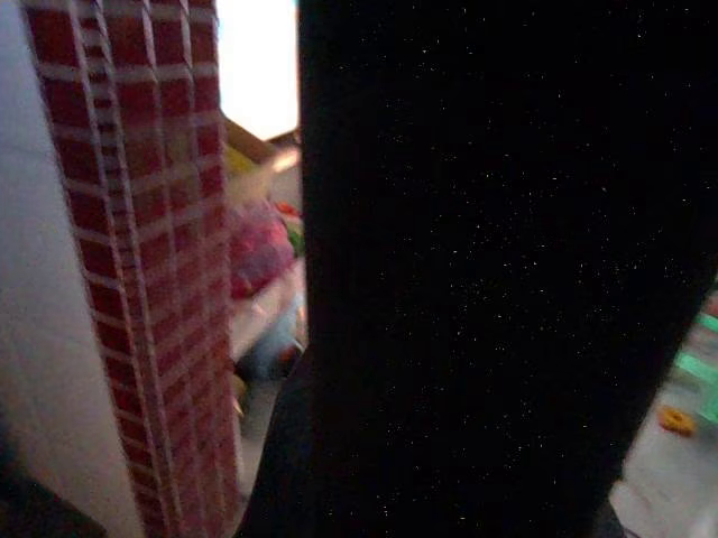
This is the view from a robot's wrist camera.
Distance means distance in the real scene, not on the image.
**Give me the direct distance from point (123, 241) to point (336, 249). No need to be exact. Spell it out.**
four hundred eleven millimetres

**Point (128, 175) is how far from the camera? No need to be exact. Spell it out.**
three hundred ninety-three millimetres

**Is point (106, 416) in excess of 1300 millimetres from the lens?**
no

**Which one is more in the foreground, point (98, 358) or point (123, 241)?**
point (123, 241)

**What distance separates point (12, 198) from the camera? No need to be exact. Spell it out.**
four hundred thirty-one millimetres

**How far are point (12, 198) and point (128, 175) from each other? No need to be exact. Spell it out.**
one hundred thirty-five millimetres

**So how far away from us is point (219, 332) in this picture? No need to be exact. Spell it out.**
six hundred eighteen millimetres

